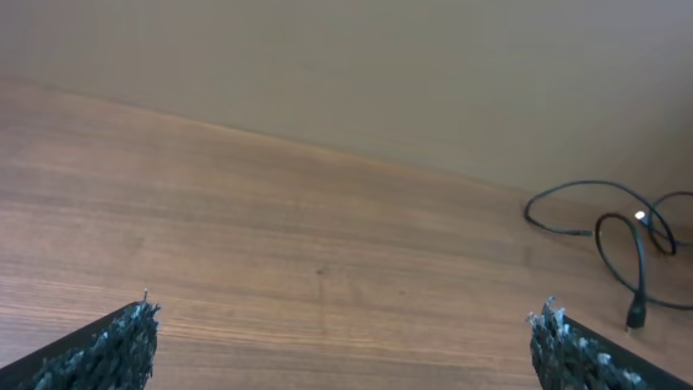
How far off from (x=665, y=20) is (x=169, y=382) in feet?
2.541

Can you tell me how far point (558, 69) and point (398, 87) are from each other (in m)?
0.253

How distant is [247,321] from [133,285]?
9.3cm

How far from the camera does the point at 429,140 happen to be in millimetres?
652

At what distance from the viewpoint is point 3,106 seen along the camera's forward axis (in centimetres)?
47.5

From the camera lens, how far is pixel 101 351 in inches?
2.97

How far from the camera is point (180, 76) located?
1.838ft

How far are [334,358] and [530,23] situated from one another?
1.742 ft

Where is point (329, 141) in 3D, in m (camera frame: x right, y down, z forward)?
(-0.027, -0.086, 0.636)

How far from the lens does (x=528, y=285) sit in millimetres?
471

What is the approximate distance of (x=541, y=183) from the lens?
2.365ft

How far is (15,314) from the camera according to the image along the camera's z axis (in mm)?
264

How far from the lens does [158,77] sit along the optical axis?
559mm

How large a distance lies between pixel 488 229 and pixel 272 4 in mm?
427

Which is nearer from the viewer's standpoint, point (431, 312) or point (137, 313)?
point (137, 313)

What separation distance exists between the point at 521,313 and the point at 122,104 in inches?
23.00

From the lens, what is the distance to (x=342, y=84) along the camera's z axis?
1.928 ft

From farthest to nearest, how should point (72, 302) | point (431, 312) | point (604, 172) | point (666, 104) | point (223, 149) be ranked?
point (604, 172), point (666, 104), point (223, 149), point (431, 312), point (72, 302)

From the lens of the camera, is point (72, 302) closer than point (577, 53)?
Yes

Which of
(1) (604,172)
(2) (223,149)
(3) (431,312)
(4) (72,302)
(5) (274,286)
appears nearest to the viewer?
(4) (72,302)

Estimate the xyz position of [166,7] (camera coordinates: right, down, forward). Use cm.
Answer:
(-23.5, -24.4, 51.2)

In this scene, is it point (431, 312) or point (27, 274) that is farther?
point (431, 312)

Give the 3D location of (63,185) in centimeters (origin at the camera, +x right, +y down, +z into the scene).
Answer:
(-27.4, -0.9, 38.5)
